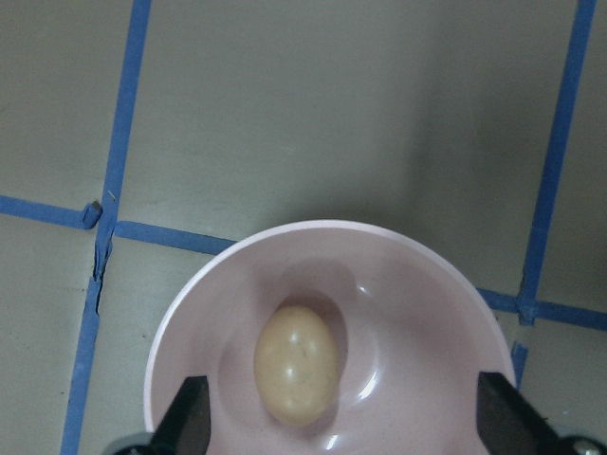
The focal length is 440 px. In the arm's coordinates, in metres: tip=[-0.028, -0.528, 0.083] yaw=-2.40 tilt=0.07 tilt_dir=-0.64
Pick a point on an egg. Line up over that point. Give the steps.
Egg: pixel (296, 348)
Spot straight below the gripper: (333, 343)
Gap right in the picture ≈ -0.018 m
Gap up in the picture ≈ 0.000 m
Picture right, in the arm's axes = (cos(yaw), sin(yaw)) = (cos(-2.40), sin(-2.40)) = (-0.737, -0.675)
Picture up, in the arm's axes = (-sin(yaw), cos(yaw)) = (0.675, -0.737)
Move = gap right × picture right + gap up × picture up = -0.018 × (-0.737, -0.675) + 0.000 × (0.675, -0.737) = (0.013, 0.012) m
Target = tip + move = (-0.028, -0.528) + (0.013, 0.012) = (-0.015, -0.516) m
Length of the move = √(0.013² + 0.012²) = 0.018 m
Lined up before moving (within 0.02 m)? 0.018 < 0.02, so yes
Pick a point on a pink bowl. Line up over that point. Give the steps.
Pink bowl: pixel (415, 331)
Spot straight below the gripper: (333, 343)
Gap right in the picture ≈ 0.042 m
Gap up in the picture ≈ 0.003 m
Picture right, in the arm's axes = (cos(yaw), sin(yaw)) = (cos(-2.40), sin(-2.40)) = (-0.737, -0.675)
Picture up, in the arm's axes = (-sin(yaw), cos(yaw)) = (0.675, -0.737)
Move = gap right × picture right + gap up × picture up = 0.042 × (-0.737, -0.675) + 0.003 × (0.675, -0.737) = (-0.029, -0.031) m
Target = tip + move = (-0.028, -0.528) + (-0.029, -0.031) = (-0.057, -0.559) m
Length of the move = √((-0.029)² + (-0.031)²) = 0.042 m
Lined up before moving (within 0.02 m)? 0.042 ≥ 0.02, so no
